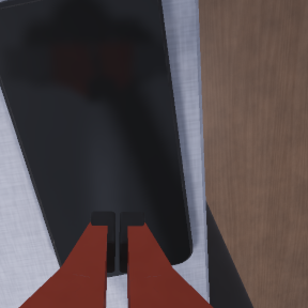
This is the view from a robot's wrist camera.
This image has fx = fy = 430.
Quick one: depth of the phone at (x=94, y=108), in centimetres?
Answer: 19.5
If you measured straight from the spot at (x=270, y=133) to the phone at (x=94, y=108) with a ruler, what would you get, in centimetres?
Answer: 96.2
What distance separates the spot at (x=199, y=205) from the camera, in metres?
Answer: 0.240
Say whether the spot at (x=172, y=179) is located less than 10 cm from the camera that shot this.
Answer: no
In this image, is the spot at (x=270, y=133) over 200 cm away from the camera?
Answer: no
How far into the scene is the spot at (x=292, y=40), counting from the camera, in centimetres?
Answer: 100.0
